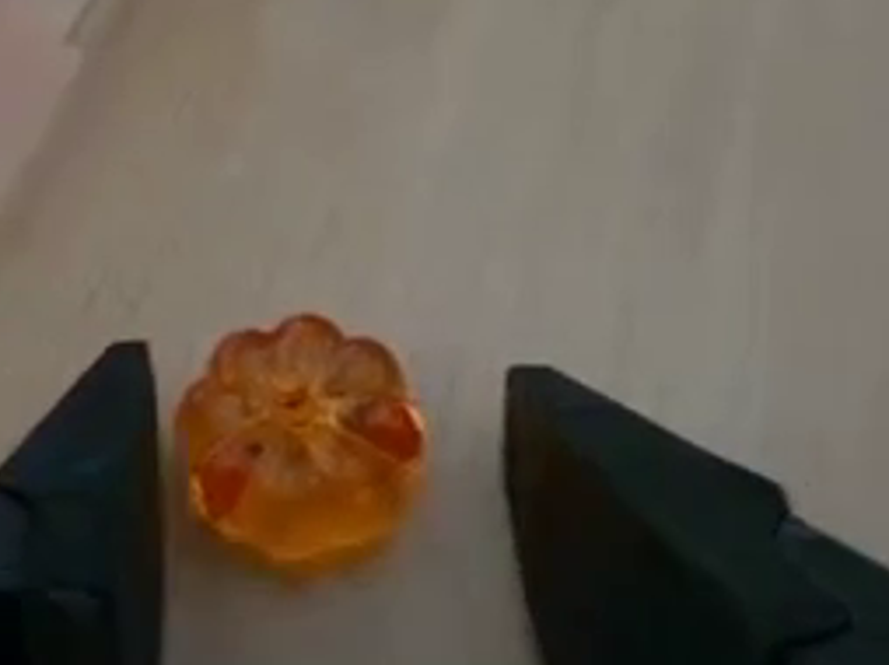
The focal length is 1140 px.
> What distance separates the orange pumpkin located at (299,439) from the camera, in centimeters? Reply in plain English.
Roughly 10.6 centimeters.
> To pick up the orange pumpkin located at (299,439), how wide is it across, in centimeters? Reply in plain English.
2.3 centimeters
